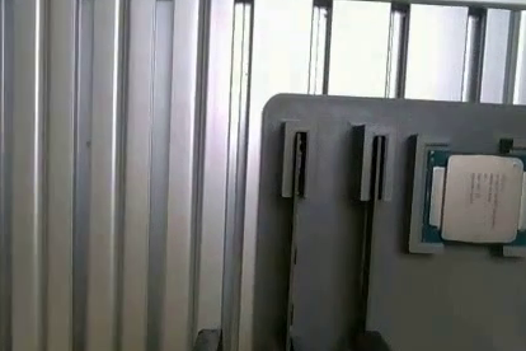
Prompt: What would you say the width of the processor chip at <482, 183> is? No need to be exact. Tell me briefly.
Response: About 4 centimeters across.

